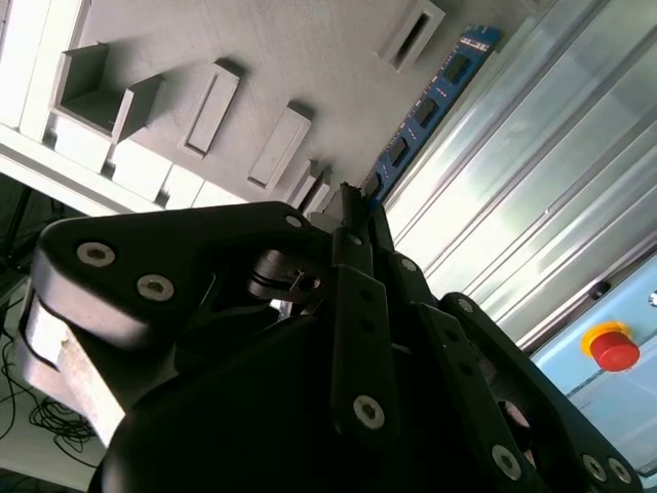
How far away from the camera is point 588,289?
32.3 cm

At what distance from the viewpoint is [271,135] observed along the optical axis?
0.25 m

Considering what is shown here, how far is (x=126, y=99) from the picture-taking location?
0.21m

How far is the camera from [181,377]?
0.218 ft

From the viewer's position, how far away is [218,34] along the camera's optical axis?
22.8cm

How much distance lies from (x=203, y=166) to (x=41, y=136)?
110mm

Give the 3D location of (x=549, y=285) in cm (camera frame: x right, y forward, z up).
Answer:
(17.7, 32.2, -3.3)

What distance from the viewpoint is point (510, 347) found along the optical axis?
111 mm

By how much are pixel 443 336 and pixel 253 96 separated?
200mm

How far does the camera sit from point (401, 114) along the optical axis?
24.9 centimetres

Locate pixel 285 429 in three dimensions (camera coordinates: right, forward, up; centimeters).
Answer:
(-0.7, 6.5, -3.0)

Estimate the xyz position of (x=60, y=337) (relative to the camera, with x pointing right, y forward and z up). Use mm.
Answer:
(-49, 74, -17)

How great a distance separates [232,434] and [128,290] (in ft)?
0.10

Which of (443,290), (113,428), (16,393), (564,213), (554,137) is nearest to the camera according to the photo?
(113,428)

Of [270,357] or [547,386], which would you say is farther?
[547,386]

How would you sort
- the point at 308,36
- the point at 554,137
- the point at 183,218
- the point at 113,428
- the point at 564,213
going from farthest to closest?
the point at 564,213, the point at 554,137, the point at 308,36, the point at 183,218, the point at 113,428

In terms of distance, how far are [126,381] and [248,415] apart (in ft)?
0.07

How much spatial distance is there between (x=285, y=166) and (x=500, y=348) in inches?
7.48

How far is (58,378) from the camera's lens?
0.08 metres

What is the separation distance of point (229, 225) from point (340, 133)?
0.17 meters

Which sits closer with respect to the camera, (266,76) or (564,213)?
(266,76)

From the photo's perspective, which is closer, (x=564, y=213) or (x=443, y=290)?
(x=564, y=213)

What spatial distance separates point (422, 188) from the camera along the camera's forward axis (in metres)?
0.28
